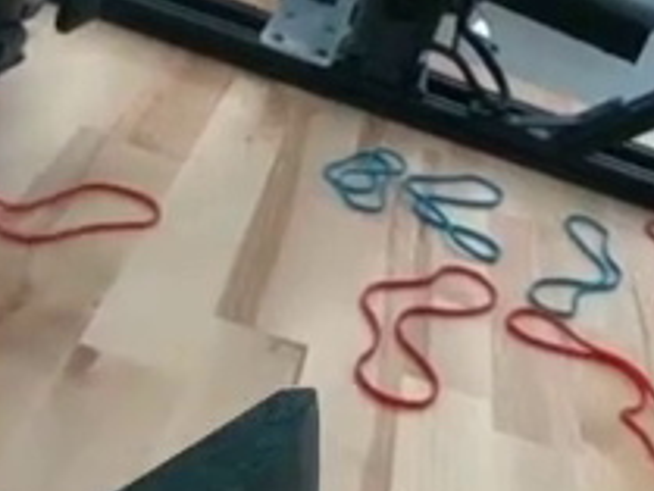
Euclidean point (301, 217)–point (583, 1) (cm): 56
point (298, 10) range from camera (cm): 77
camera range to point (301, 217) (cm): 59
